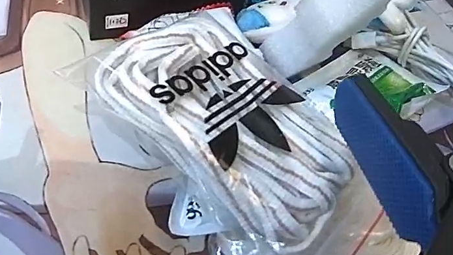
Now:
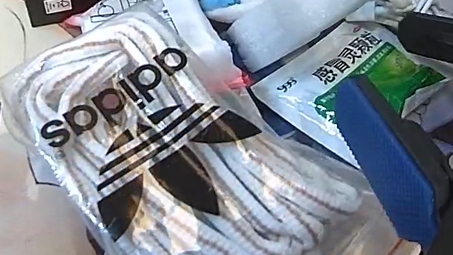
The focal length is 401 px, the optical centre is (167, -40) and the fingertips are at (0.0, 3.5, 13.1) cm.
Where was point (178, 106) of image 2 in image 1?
[248, 80]
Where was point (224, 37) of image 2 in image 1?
[259, 50]
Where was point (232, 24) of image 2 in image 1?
[262, 42]
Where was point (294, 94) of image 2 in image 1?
[313, 98]
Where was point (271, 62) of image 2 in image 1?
[293, 73]
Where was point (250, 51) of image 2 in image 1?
[278, 62]
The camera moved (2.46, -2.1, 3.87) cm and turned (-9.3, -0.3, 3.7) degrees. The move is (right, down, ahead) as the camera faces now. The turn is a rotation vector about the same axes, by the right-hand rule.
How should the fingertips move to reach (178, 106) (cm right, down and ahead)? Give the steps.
Match in image 1: (248, 80)
Lens distortion: small
With the camera's turn undone = (248, 80) rotated by (9.3, 0.3, -3.7) degrees = (253, 7)
Parallax in y = 7 - 106 = -99 px
Pixels from centre = 7 - (-40) = 47 px
Depth = (focal length · move down - pixels from centre · move ahead) / parallax = (401 · (-2.1) - 47 · 3.87) / (-99) = (-842.1 - 181.89) / (-99) = -1023.99 / (-99) = 10.3 cm
Right of the camera ≈ 0.3 cm
Down from the camera ≈ 3.9 cm
From the fingertips = (right, down, depth) - fingertips = (0.3, 3.9, 10.3) - (0.0, 3.5, 13.1) = (0.3, 0.4, -2.8) cm
Between the fingers? maybe
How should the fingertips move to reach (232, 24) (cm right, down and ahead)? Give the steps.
Match in image 1: (262, 42)
Lens distortion: small
With the camera's turn undone = (262, 42) rotated by (9.3, 0.3, -3.7) degrees = (265, -30)
Parallax in y = -30 - 24 = -54 px
Pixels from centre = -30 - (-40) = 10 px
Depth = (focal length · move down - pixels from centre · move ahead) / parallax = (401 · (-2.1) - 10 · 3.87) / (-54) = (-842.1 - 38.7) / (-54) = -880.8 / (-54) = 16.3 cm
Right of the camera = (x - centre x) · depth / focal length = (232 - 167) · 16.3 / 401 = 2.6 cm
Down from the camera = (y - centre y) · depth / focal length = (24 - (-40)) · 16.3 / 401 = 2.6 cm
From the fingertips = (right, down, depth) - fingertips = (2.6, 2.6, 16.3) - (0.0, 3.5, 13.1) = (2.6, -0.9, 3.2) cm
Between the fingers? no
